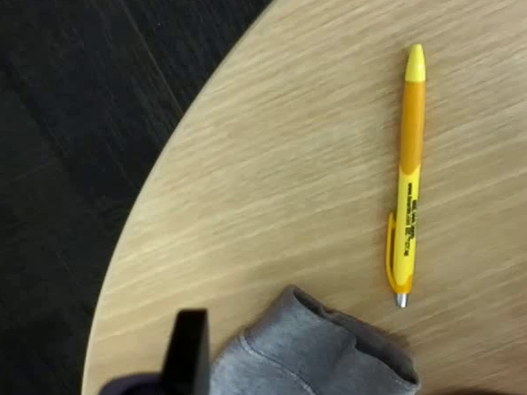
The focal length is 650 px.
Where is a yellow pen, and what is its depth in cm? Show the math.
Location: (403, 218)
Opposite edges: (397, 305), (414, 45)
Span in the image = sqrt((414 - 397)^2 + (305 - 45)^2) = 261 px
Physical span: about 13.7 cm
Depth = focal length * physical span / span in the image = 650 * 13.7 / 261 = 34.1 cm
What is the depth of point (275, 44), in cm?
30.5
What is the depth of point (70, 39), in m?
0.956
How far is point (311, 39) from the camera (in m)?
0.304
